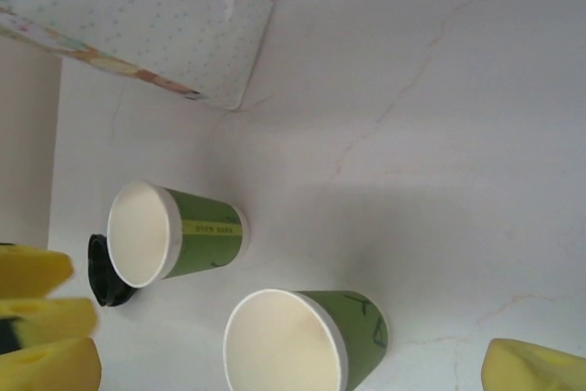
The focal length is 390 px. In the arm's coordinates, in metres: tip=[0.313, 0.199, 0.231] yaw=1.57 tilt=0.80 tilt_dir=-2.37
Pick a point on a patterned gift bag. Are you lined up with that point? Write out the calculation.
Patterned gift bag: pixel (140, 32)
Where the gripper would land if lowered vertically: (470, 287)
Gap right in the image ≈ -0.206 m
Gap up in the image ≈ 0.192 m
Image right, in the arm's axes = (cos(yaw), sin(yaw)) = (cos(1.57), sin(1.57)) = (0.001, 1.000)
Image up, in the arm's axes = (-sin(yaw), cos(yaw)) = (-1.000, 0.001)
Move = gap right × image right + gap up × image up = -0.206 × (0.001, 1.000) + 0.192 × (-1.000, 0.001) = (-0.192, -0.206) m
Goal = tip + move = (0.313, 0.199) + (-0.192, -0.206) = (0.121, -0.007) m
Length of the move = √((-0.192)² + (-0.206)²) = 0.282 m
Lined up (within 0.02 m)? 0.282 ≥ 0.02, so no
